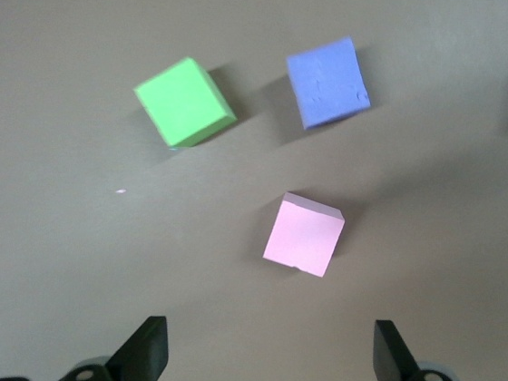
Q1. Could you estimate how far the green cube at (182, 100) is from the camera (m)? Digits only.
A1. 0.311

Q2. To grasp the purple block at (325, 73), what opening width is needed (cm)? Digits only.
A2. 6.0

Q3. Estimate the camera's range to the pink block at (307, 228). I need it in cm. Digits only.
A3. 33.3

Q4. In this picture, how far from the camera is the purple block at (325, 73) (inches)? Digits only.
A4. 12.2

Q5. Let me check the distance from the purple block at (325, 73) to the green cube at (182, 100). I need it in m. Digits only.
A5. 0.128

